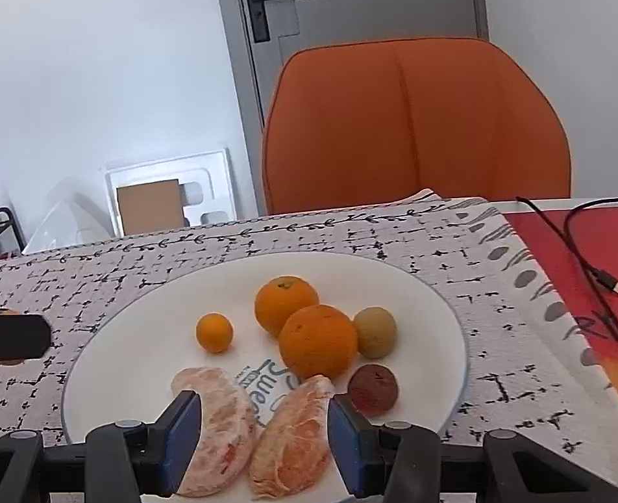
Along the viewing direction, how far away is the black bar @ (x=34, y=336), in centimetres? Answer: roughly 15.4 centimetres
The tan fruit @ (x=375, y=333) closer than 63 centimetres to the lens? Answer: yes
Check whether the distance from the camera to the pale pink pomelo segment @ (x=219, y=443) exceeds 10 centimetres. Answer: yes
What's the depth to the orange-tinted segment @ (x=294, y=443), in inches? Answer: roughly 7.7 inches
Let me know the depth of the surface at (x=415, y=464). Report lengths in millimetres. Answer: roughly 78 millimetres
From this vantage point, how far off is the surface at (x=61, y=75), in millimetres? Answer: roughly 1524 millimetres
